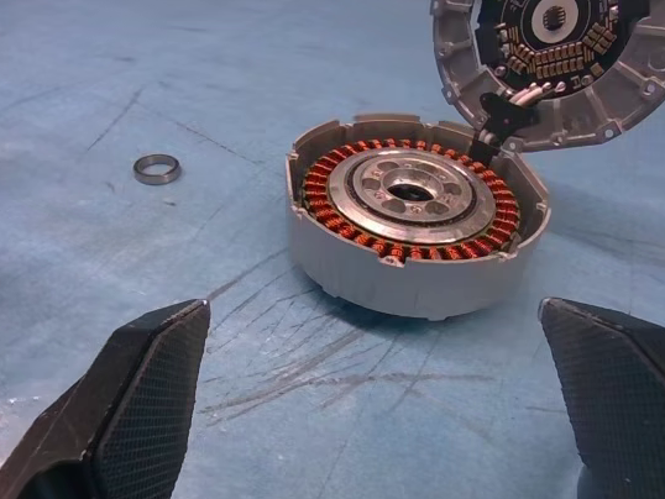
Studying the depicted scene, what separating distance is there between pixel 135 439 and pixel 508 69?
0.619 ft

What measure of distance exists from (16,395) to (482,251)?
149 millimetres

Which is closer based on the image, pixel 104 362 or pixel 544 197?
pixel 104 362

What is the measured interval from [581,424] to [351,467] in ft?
0.218

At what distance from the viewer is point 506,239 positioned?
166 millimetres

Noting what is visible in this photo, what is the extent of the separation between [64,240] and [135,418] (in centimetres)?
15.0

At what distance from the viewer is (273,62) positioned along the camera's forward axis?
13.07 inches

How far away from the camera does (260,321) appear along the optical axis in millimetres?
167

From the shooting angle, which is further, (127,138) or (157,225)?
(127,138)

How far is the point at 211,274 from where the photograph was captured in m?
0.182

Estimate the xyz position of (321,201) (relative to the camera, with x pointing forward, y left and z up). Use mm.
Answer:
(173, 4, 17)

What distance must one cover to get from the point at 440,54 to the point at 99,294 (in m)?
0.165

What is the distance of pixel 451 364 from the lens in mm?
157

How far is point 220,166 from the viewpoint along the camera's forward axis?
0.236 m

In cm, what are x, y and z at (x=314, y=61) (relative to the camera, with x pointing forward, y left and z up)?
(33.5, 1.2, 12.9)

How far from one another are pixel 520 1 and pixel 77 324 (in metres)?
0.197

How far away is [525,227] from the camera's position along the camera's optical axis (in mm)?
176

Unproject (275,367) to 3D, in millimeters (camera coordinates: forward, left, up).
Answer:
(153, 18, -37)

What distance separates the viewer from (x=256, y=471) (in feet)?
0.426

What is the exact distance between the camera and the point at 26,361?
0.485 feet

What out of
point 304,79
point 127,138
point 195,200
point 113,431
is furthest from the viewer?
point 304,79

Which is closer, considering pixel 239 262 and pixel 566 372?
pixel 566 372

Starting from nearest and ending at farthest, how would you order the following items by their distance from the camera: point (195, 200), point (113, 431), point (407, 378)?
point (113, 431)
point (407, 378)
point (195, 200)
